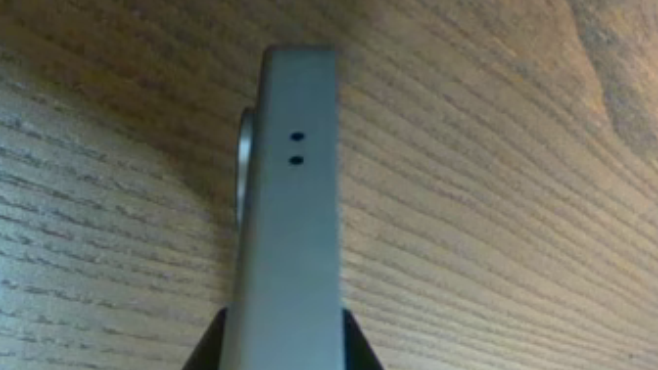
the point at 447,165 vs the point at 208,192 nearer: The point at 208,192
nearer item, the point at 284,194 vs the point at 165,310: The point at 284,194
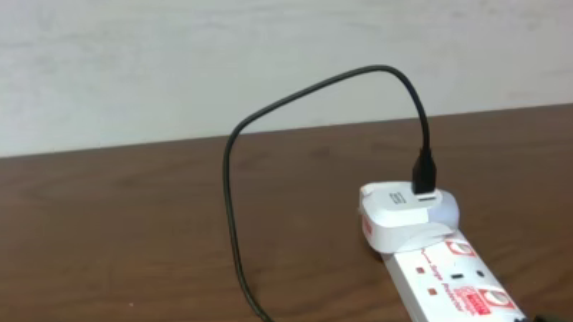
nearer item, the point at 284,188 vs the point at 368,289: The point at 368,289
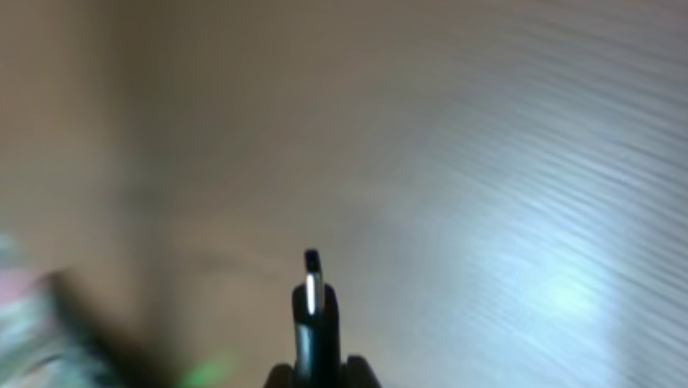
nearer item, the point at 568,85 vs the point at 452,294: The point at 568,85
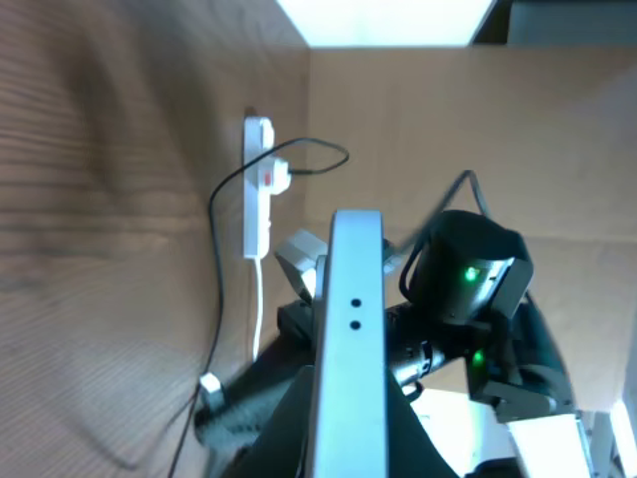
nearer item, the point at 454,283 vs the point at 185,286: The point at 454,283
